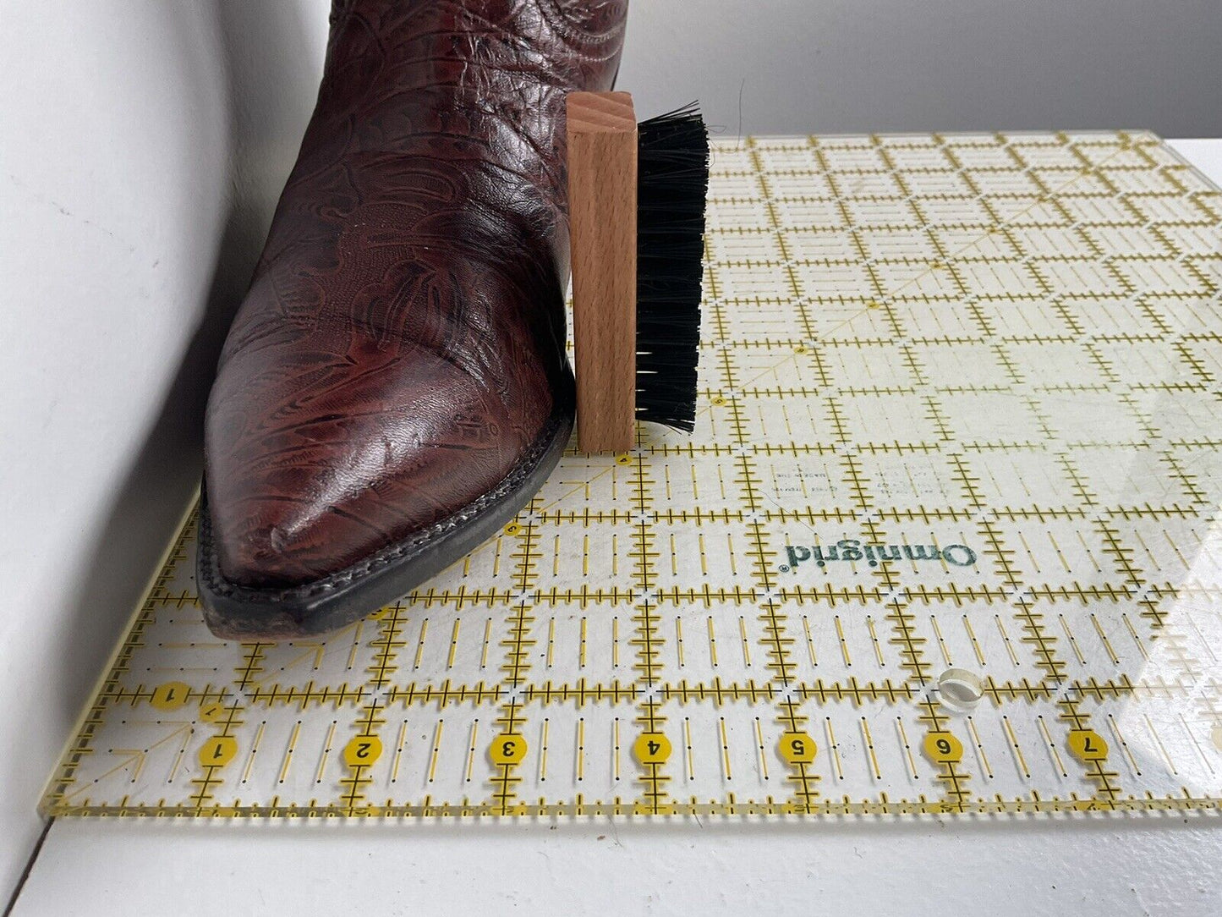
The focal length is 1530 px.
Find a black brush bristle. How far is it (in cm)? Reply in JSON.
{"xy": [669, 263], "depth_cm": 37.9}
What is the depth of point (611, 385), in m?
0.387
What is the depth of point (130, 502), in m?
0.348
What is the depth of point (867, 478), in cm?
39.2
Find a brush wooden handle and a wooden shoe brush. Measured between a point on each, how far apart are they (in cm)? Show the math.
Brush wooden handle: at (604, 266), depth ≈ 36.5 cm
Wooden shoe brush: at (636, 266), depth ≈ 37.1 cm
Gap in the image plane ≈ 0.8 cm
Depth gap = 37.1 − 36.5 = 0.6 cm
Total distance = √(gap in the image plane² + depth gap²) = √(0.8² + 0.6²) = 1.0 cm
